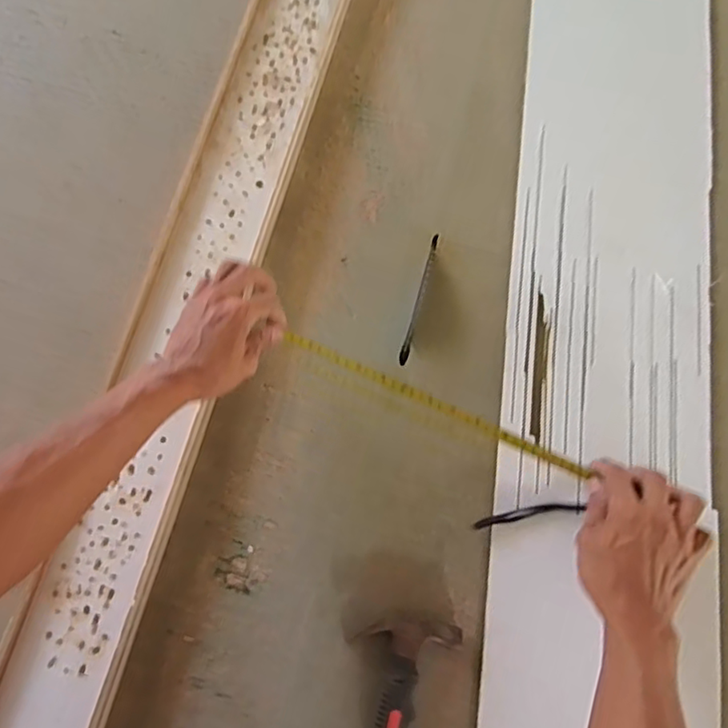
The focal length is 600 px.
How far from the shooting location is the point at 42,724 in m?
0.50

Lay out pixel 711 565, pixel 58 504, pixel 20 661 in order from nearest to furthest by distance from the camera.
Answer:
pixel 58 504
pixel 20 661
pixel 711 565

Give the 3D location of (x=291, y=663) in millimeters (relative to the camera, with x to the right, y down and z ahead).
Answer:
(-72, 285, 562)

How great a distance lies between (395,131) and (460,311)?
0.23 m

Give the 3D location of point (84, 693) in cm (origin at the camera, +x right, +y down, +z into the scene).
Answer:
(-25.8, 30.3, 51.3)

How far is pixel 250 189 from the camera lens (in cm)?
67.2

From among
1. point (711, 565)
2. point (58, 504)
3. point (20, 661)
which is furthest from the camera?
point (711, 565)

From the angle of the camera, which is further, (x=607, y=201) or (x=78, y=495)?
(x=607, y=201)

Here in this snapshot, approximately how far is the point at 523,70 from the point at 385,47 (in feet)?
0.55

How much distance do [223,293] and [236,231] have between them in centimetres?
16.6

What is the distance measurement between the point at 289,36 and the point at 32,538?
0.64m

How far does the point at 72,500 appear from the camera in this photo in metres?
0.40

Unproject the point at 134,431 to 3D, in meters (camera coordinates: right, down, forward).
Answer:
(-0.184, 0.053, 0.450)

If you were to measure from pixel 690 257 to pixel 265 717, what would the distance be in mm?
645

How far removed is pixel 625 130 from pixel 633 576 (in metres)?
0.50

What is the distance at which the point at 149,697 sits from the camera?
20.89 inches

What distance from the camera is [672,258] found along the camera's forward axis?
707mm

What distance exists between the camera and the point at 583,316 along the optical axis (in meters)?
0.69

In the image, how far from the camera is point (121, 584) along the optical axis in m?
0.55

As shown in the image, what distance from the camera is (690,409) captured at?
26.24 inches

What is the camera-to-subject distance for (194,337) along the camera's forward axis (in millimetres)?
499

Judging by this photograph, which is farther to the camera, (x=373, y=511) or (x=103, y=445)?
(x=373, y=511)
